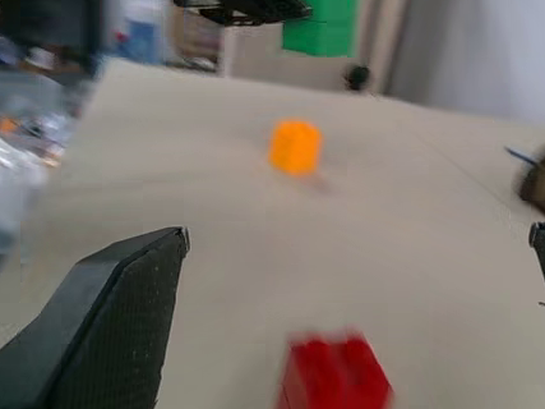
For the yellow-orange cube near (294, 145), the width is 4.4 cm.
The photo places the yellow-orange cube near (294, 145) at a depth of 42.3 cm.
